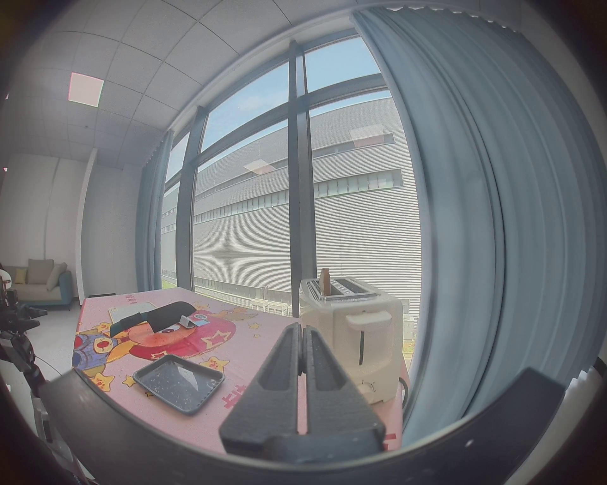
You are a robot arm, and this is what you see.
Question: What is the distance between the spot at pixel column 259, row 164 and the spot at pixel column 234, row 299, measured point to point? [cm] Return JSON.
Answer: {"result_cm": 103.4}

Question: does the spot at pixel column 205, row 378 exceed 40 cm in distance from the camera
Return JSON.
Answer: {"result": false}

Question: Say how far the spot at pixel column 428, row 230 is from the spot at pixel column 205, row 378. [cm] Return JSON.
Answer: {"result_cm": 71.4}

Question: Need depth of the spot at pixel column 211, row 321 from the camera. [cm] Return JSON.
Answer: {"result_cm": 46.4}

